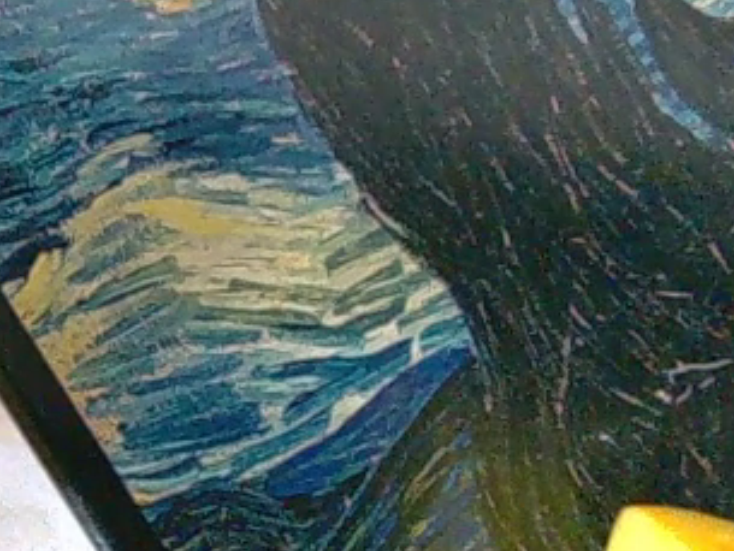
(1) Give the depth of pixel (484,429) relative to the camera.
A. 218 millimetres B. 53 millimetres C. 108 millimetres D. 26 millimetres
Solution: C.
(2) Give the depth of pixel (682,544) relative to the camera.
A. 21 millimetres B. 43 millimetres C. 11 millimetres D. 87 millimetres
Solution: D.
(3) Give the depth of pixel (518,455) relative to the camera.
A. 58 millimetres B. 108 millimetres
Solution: B.
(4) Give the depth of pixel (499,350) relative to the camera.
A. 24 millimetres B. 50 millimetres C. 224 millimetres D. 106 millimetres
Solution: D.
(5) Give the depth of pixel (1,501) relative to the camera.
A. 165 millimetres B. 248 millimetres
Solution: A.
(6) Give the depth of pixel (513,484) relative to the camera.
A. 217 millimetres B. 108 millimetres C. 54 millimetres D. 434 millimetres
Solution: B.
